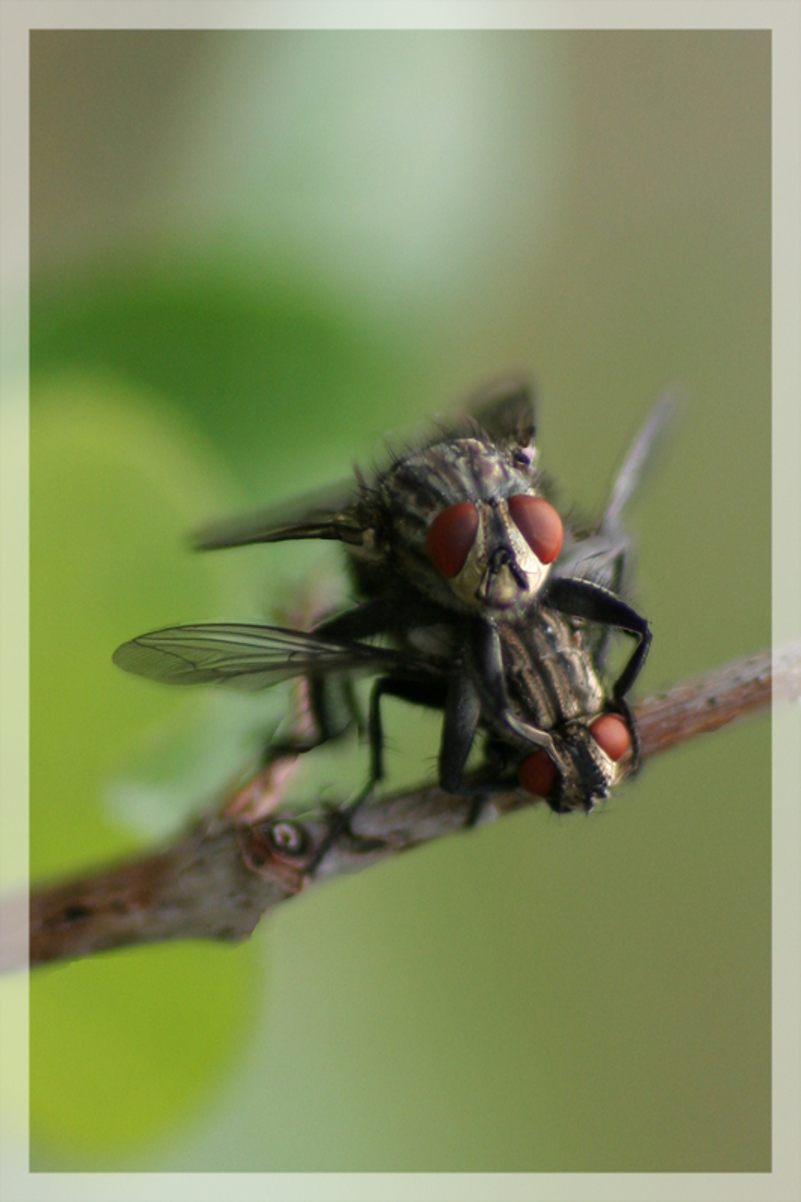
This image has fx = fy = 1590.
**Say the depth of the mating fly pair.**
Around 4.1 cm

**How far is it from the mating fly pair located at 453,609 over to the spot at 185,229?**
Around 1.6 cm

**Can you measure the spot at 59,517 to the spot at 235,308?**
Around 0.8 cm

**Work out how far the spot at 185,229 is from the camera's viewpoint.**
Around 4.8 cm

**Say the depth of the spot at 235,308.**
Around 4.6 cm

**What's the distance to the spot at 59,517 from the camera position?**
Around 4.3 cm

